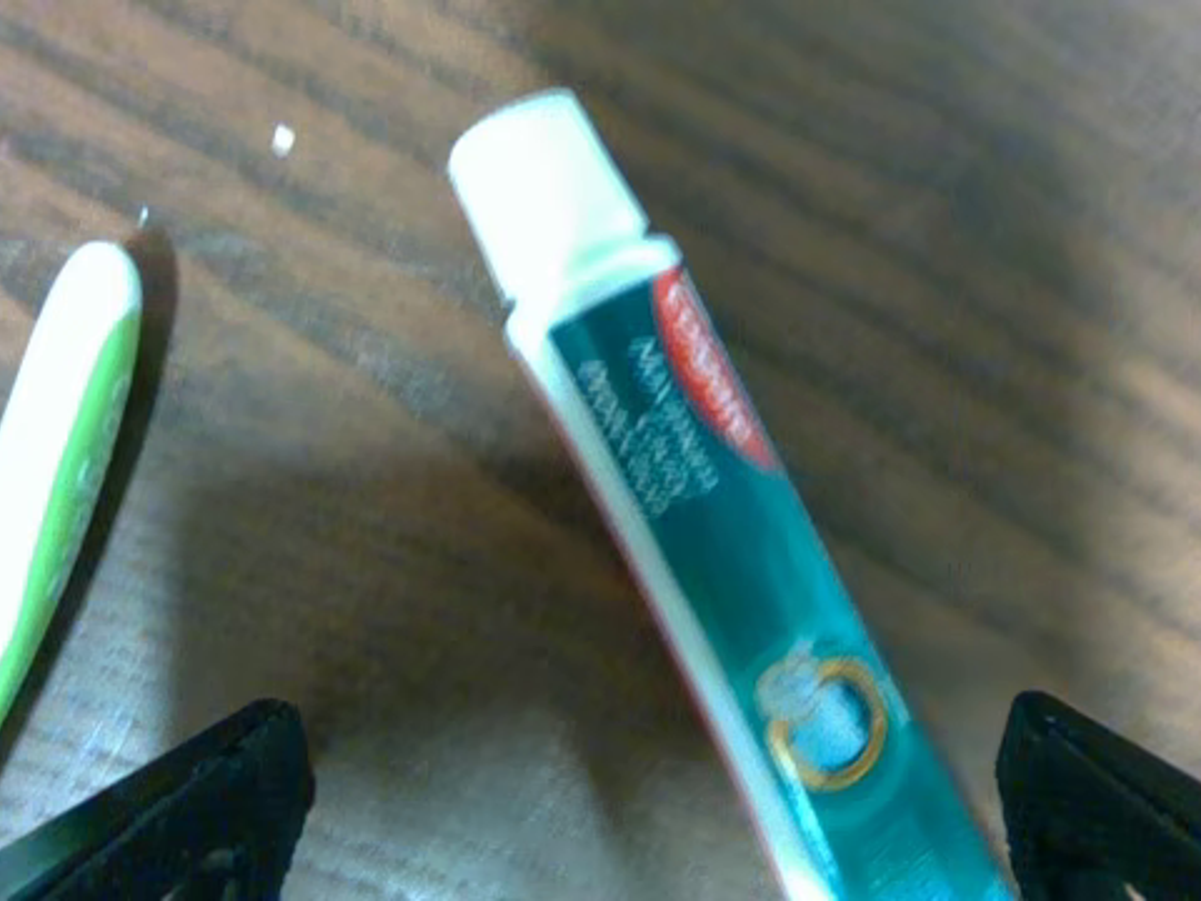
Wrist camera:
Suppose the toothpaste tube gets packed so it sits right over the white cap at pixel (536,178). In the photo, does the toothpaste tube move right or left?
Answer: left
Suppose the robot wants the toothpaste tube dead centre in its view. Should it rotate the camera right or left?
Answer: right
